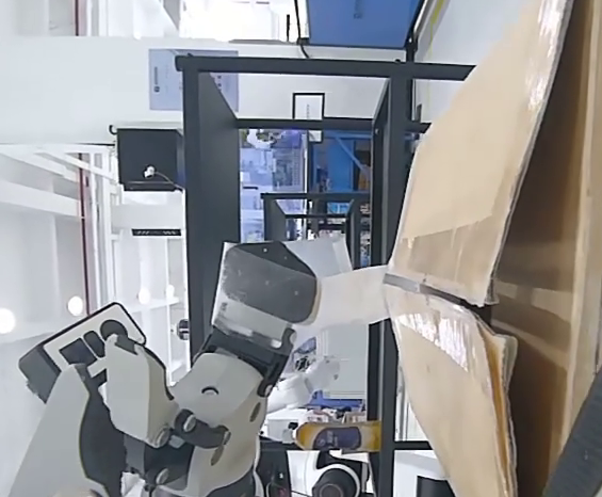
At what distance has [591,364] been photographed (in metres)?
0.151

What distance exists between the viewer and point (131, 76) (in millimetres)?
4032

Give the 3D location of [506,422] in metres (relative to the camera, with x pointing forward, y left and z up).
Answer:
(0.157, -0.066, -0.058)

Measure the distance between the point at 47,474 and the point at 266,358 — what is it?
0.649 ft

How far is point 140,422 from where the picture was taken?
0.207m

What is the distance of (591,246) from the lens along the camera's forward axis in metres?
0.150

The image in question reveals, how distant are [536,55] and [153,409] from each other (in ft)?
0.621

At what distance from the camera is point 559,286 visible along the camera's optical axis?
0.531ft

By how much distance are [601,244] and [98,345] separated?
278mm

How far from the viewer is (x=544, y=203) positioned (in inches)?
6.76

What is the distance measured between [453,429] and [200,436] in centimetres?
11.6

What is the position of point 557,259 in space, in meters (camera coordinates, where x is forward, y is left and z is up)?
(0.164, -0.085, -0.004)

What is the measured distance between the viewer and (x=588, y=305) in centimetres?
15.1

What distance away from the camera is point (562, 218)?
16.1cm

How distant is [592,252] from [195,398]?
0.660 feet

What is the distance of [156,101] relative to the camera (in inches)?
159.00

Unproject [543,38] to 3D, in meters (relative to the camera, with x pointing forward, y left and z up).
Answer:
(0.160, -0.076, 0.066)
